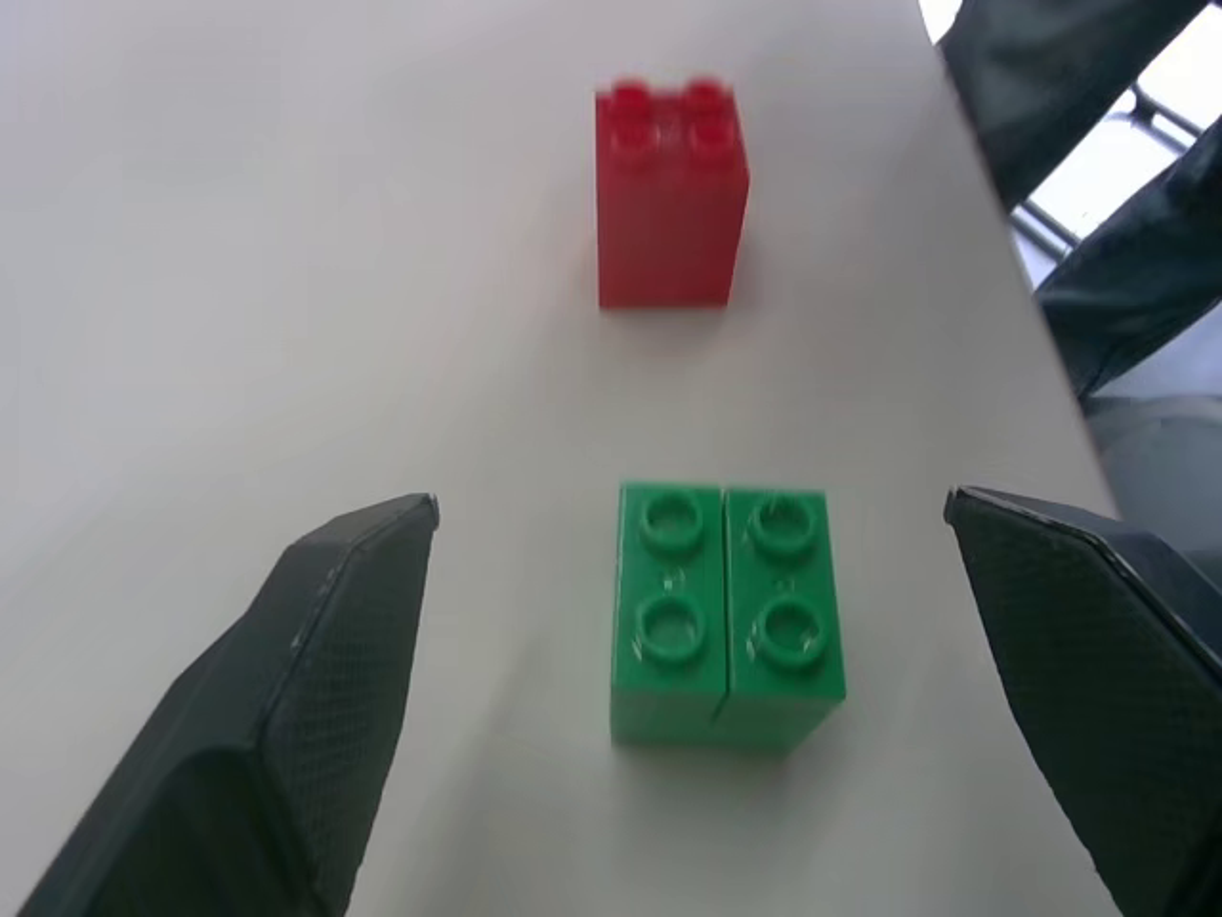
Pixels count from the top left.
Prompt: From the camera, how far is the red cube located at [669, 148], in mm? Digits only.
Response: 167

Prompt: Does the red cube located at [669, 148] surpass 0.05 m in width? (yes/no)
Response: no

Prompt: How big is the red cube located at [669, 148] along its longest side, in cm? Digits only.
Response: 4.9

